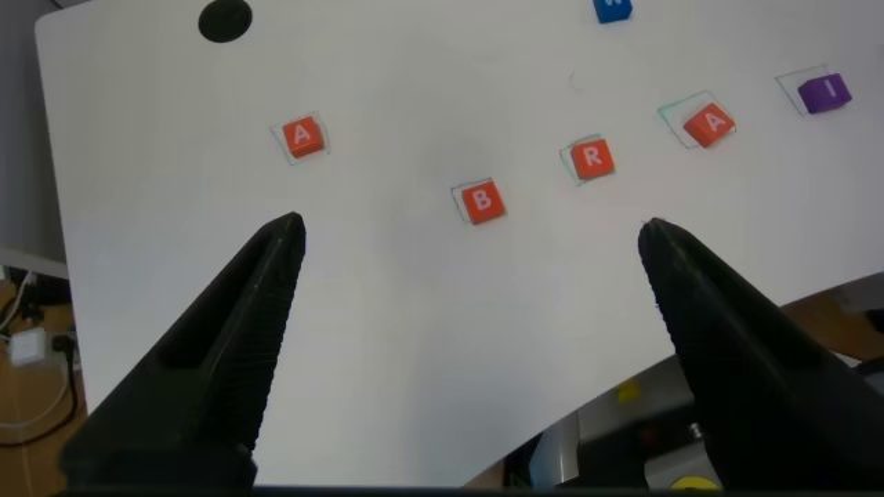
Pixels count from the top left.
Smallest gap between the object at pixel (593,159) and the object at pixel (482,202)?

8 cm.

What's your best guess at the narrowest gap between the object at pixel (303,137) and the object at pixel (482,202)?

14 cm.

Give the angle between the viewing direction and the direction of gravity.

15°.

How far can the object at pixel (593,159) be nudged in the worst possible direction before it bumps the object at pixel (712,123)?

8 cm.

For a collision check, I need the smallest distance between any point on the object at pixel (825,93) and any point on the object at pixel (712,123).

8 cm.

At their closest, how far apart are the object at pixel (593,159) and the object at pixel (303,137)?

23 cm.

